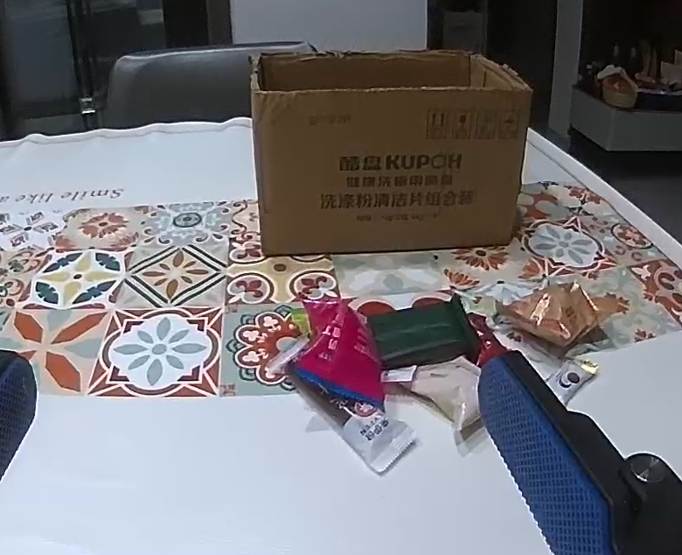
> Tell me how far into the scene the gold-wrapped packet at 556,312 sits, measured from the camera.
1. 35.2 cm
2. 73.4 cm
1
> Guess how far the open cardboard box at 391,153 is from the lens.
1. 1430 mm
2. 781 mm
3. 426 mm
3
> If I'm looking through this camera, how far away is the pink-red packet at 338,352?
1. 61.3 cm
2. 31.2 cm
2
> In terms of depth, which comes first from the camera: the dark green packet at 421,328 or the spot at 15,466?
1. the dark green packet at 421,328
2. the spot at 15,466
2
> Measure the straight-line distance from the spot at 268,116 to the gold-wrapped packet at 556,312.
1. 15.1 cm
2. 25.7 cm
2
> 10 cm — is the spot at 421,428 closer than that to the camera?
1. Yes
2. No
2
